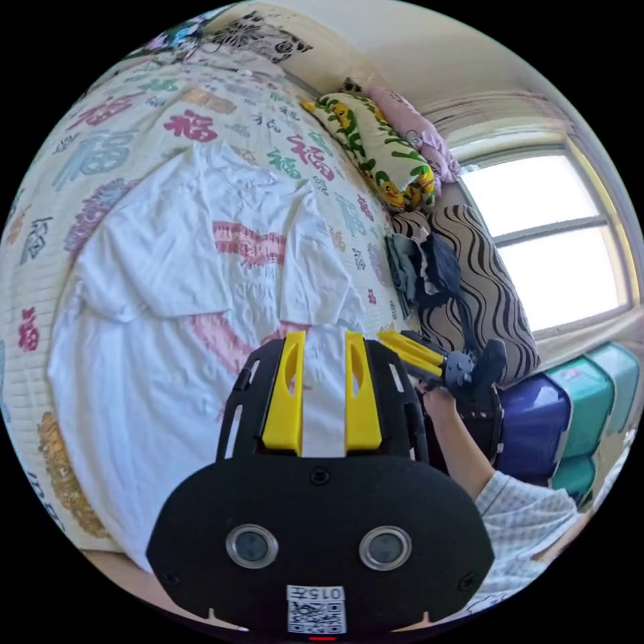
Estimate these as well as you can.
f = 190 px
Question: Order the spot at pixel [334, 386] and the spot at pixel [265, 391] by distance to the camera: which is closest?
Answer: the spot at pixel [265, 391]

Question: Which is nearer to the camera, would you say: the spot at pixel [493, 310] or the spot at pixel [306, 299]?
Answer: the spot at pixel [306, 299]

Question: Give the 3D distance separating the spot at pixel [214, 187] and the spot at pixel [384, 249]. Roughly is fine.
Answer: around 79 cm

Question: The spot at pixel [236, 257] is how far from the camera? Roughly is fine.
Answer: around 28 cm

